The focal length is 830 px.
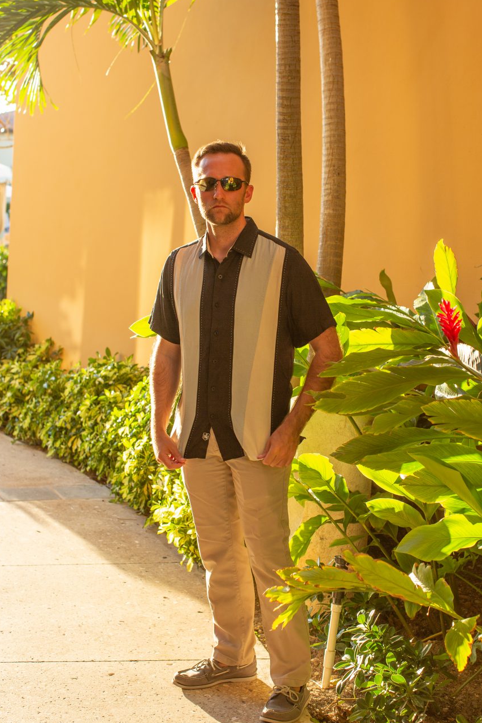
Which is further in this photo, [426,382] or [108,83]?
[108,83]

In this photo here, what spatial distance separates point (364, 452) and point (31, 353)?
6337 millimetres

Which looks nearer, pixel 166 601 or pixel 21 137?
pixel 166 601

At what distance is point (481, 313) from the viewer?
3113 millimetres

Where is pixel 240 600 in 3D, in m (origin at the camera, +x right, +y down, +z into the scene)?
(0.00, 0.96, 3.34)

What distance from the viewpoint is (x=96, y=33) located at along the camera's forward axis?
25.2ft

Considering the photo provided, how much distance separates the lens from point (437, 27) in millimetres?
5290

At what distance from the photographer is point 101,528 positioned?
5141 millimetres

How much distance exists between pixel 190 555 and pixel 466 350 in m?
2.69

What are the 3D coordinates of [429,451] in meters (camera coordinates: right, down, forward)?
(0.49, 0.23, 2.12)

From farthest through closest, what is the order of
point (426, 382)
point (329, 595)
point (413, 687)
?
1. point (329, 595)
2. point (413, 687)
3. point (426, 382)

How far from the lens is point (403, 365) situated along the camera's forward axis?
292 cm

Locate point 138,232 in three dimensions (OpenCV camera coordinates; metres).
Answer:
(-0.91, -1.14, 7.36)

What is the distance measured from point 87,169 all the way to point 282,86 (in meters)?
3.73

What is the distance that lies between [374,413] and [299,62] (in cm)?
225

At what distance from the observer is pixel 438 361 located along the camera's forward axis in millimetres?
2325

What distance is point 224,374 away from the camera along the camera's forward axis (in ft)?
10.1

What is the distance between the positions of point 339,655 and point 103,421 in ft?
11.2

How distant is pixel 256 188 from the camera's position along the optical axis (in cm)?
626

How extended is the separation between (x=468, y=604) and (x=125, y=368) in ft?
13.4

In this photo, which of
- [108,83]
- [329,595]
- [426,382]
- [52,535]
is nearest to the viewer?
[426,382]

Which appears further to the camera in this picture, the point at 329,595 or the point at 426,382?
the point at 329,595

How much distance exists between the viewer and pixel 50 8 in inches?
226
